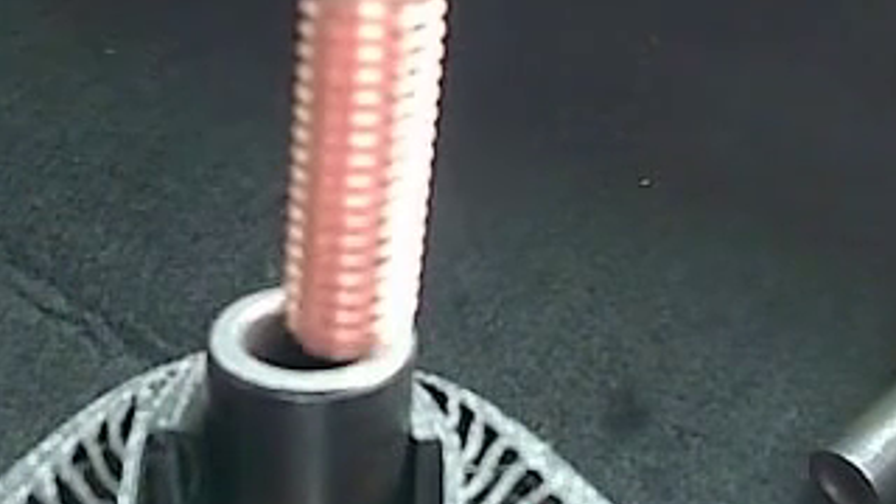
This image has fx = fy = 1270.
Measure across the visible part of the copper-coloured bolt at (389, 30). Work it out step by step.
Real size ~ 1.2 cm
Endpoints: (300, 23), (442, 35)
Apparent size = sqrt((442 - 300)**2 + (35 - 23)**2) = 143 px
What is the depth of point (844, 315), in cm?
31.0
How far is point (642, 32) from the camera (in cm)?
40.3
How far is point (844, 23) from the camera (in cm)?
39.4
